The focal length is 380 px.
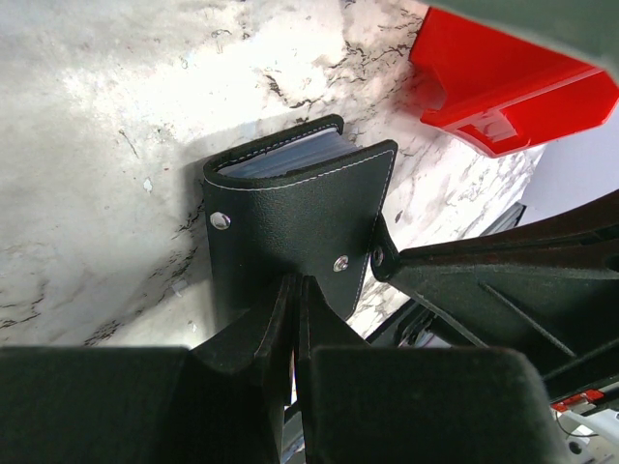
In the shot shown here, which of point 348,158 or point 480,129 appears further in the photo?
point 480,129

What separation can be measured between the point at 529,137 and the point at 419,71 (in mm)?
93

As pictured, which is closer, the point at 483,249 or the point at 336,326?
the point at 336,326

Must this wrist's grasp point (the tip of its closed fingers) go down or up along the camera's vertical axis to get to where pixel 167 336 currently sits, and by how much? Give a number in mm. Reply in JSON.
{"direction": "down", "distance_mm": 21}

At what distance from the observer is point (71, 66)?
82 millimetres

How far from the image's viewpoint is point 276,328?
91 mm

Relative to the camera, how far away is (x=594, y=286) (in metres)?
0.145

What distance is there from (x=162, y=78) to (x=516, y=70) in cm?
13.0

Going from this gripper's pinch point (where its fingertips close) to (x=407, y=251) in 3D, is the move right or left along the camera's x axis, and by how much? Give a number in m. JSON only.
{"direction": "right", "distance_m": 0.047}

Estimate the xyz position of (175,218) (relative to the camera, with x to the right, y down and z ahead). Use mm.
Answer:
(-45, -6, 124)

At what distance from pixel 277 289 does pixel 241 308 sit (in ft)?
0.091

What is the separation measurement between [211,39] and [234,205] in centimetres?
4.7

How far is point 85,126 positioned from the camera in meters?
0.090

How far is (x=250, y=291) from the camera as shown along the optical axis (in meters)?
0.139

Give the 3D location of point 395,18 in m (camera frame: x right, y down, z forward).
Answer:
(0.034, -0.091, 0.157)

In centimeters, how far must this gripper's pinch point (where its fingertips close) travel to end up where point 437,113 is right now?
9.5

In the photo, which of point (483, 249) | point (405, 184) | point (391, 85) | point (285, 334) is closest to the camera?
point (285, 334)

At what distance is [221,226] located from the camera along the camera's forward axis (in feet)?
0.403

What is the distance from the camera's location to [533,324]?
0.154 metres

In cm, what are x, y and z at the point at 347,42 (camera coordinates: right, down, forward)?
(1.3, -7.4, 14.3)

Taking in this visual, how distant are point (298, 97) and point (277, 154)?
24 millimetres

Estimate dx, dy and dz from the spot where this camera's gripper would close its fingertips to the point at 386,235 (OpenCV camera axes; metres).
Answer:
(0.039, -0.019, 0.019)

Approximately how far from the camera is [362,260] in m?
0.180

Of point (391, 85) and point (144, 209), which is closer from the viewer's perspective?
point (144, 209)

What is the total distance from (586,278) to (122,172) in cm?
15.7

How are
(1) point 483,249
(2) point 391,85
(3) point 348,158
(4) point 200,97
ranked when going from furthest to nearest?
(2) point 391,85, (1) point 483,249, (3) point 348,158, (4) point 200,97

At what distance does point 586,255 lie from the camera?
138 millimetres
